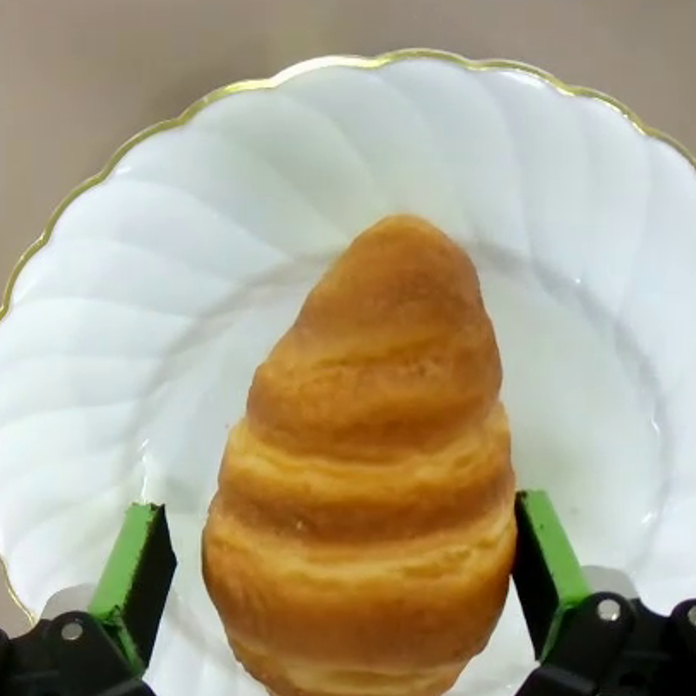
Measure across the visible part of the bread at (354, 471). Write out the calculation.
True span ≈ 5.9 cm
Endpoints: (220, 471), (513, 471)
Span in the image = 513 - 220 = 293 px
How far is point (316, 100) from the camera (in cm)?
11.3
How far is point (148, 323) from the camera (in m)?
0.133
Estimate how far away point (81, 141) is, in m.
0.130
